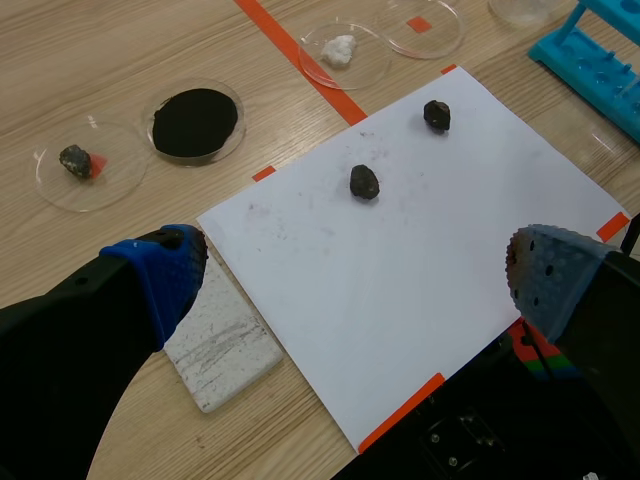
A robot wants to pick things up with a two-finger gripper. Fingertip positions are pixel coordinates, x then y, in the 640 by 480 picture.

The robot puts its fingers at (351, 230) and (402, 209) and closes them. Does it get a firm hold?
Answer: No

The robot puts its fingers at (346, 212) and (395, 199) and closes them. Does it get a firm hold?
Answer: No

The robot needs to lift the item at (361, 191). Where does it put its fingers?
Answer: [[338, 192], [386, 179]]

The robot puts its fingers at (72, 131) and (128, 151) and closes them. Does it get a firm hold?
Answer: No

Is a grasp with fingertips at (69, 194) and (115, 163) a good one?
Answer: No

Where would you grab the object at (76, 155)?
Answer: [[58, 181], [104, 152]]

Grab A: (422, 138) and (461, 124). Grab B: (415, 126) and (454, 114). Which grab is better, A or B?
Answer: B

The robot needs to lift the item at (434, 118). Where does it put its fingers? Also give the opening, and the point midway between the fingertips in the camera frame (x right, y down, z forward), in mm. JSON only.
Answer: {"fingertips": [[413, 123], [455, 117]], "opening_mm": 41, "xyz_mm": [100, -115, 353]}

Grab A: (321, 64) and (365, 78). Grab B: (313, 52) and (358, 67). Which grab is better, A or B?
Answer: B

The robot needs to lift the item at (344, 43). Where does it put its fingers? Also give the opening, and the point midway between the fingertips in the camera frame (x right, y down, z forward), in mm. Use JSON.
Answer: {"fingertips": [[314, 48], [363, 59]], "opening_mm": 50, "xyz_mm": [15, -190, 384]}

